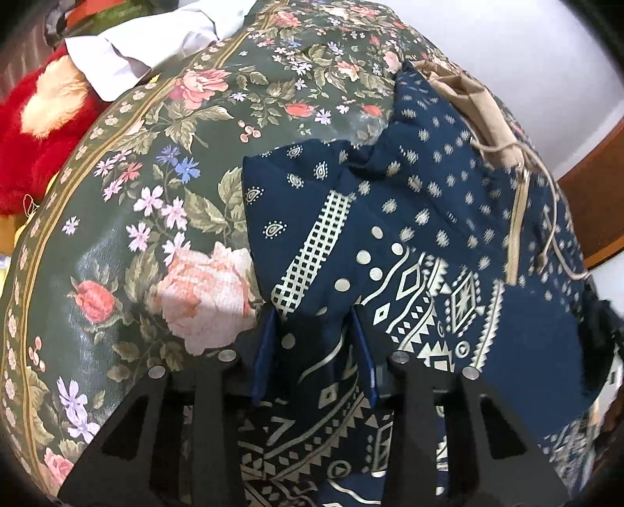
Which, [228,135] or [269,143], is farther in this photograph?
[269,143]

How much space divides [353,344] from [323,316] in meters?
0.02

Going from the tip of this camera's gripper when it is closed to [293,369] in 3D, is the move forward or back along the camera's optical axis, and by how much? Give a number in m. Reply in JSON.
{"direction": "back", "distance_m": 0.024}

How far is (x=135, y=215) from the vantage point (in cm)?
8.7

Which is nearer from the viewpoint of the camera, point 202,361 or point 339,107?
point 202,361

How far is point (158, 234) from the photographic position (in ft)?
0.30

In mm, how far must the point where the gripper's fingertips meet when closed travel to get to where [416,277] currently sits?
67

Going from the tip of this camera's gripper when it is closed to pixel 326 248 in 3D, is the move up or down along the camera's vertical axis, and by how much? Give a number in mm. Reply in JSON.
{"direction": "up", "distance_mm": 36}

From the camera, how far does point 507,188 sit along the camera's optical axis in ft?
0.51

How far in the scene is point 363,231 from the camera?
13.3 centimetres

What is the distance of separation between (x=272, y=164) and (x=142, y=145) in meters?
0.08

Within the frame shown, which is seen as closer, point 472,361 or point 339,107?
point 472,361

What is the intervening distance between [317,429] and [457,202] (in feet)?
0.61

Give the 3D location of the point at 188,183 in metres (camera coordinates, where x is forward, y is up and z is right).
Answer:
(0.110, 0.035, -0.065)

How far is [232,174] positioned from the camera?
13.0cm

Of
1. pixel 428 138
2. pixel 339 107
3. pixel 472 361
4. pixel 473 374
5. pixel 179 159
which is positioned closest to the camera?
pixel 473 374

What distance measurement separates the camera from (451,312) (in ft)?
0.47

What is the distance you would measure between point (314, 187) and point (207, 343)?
10.0 cm

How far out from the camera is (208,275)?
104mm

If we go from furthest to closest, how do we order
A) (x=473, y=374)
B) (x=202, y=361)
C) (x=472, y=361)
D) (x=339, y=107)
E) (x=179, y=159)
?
1. (x=339, y=107)
2. (x=472, y=361)
3. (x=179, y=159)
4. (x=202, y=361)
5. (x=473, y=374)

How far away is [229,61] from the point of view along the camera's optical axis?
0.19 m

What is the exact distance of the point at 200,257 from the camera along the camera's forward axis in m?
0.10

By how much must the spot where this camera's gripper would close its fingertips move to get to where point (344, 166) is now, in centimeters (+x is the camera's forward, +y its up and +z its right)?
(3.1, 9.4, 2.3)

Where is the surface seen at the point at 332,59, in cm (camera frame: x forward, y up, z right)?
(24.6, 25.8, 2.7)

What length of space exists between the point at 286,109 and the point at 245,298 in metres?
0.15

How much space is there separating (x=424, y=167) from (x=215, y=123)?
0.15 metres

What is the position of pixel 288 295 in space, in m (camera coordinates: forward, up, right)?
(0.112, -0.021, -0.011)
